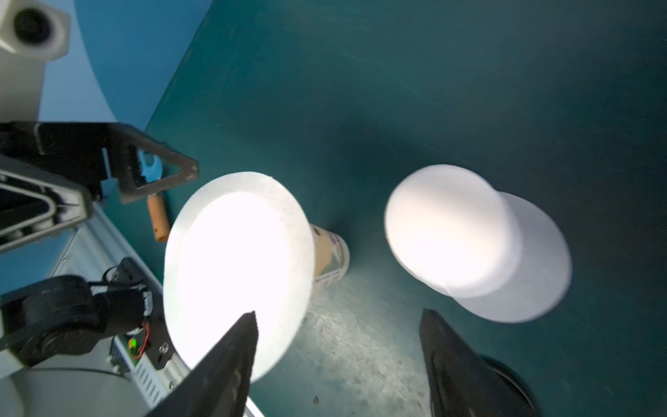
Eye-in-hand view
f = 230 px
[request] Tell me if the cork handle is further right than the fingers. True or false?
[reply] False.
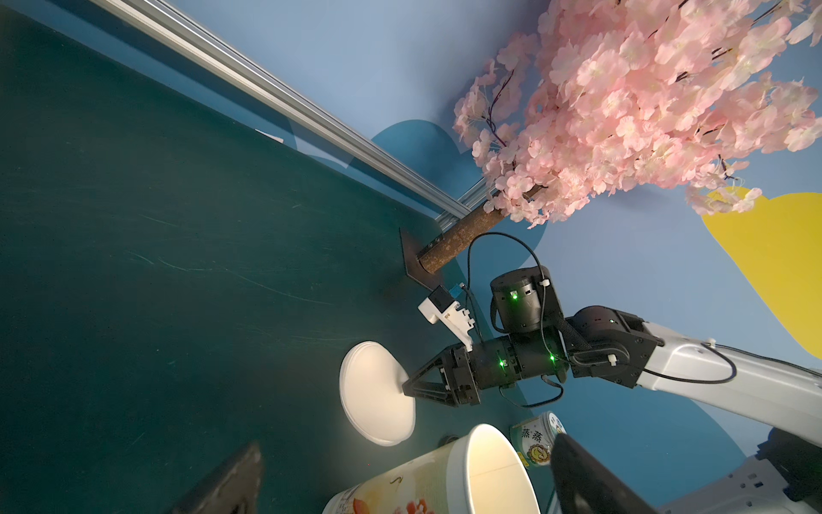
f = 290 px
[request] Tell me if the lid located at x=381, y=411 is further right than the fingers. True or false?
[reply] False.
